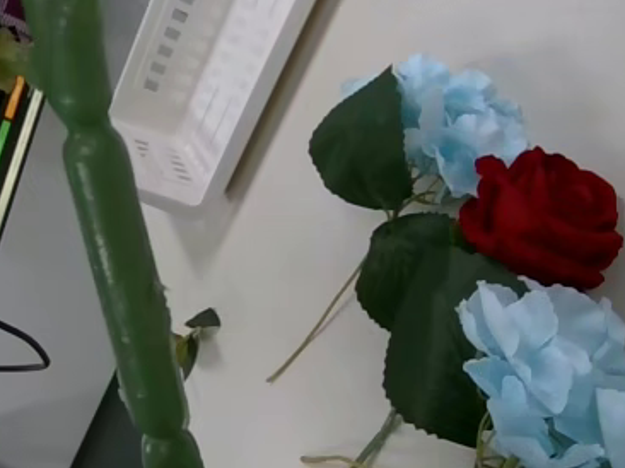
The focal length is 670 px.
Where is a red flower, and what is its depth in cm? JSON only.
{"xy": [542, 216], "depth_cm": 31.4}
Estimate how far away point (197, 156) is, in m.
0.87
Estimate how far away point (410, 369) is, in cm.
33.8
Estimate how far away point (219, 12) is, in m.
0.90
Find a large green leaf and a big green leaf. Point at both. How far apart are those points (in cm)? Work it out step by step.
Large green leaf: at (362, 147), depth ≈ 44.1 cm
Big green leaf: at (393, 255), depth ≈ 42.9 cm
Offset in the image plane ≈ 7.3 cm
Depth offset = 44.1 - 42.9 = 1.2 cm
Straight-line distance = √(offset in the image plane² + depth offset²) = √(7.3² + 1.2²) = 7.4 cm
